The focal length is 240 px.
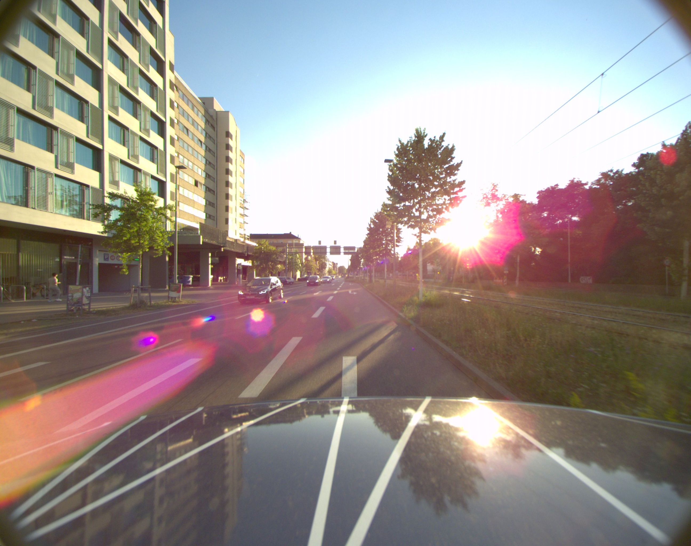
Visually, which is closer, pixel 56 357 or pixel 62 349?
pixel 56 357

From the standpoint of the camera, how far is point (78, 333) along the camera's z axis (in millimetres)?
7963

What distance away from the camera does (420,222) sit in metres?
9.86

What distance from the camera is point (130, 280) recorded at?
23.1m

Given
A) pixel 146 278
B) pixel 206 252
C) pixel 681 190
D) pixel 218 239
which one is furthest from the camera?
pixel 206 252

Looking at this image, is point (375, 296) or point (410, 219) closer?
point (410, 219)

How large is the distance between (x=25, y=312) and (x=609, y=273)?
42631mm

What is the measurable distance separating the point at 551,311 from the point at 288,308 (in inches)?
456

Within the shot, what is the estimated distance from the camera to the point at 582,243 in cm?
2791

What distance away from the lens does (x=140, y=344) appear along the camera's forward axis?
6494 mm

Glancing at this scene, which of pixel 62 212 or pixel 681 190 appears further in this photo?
pixel 62 212

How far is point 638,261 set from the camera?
21.4 metres

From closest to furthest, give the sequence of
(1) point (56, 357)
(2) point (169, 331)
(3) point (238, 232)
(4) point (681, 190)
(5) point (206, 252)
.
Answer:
(1) point (56, 357), (2) point (169, 331), (4) point (681, 190), (5) point (206, 252), (3) point (238, 232)

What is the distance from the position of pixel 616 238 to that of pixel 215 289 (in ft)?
133

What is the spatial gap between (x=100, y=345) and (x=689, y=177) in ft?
68.9

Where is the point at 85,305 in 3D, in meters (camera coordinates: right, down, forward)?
(-11.22, 1.27, 10.42)

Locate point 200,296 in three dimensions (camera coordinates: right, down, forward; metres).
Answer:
(-12.03, 1.69, 19.97)

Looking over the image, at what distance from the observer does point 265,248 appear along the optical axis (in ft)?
109

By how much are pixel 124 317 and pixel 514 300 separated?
19.6 meters

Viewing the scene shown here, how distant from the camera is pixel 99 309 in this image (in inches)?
488

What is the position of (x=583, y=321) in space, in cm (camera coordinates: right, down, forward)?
(720, 139, 739)

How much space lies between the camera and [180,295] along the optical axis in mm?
15284

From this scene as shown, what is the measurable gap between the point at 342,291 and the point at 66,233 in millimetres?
20079
